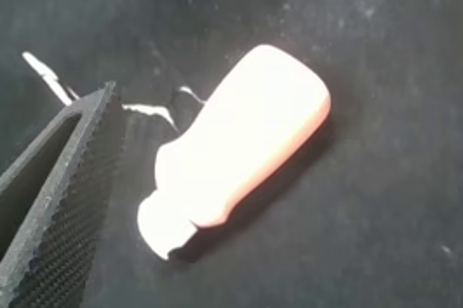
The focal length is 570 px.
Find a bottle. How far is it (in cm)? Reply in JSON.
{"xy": [265, 110], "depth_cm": 28.3}
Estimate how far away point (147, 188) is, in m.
0.308
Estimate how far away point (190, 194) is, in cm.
27.4
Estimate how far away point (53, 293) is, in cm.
8.9
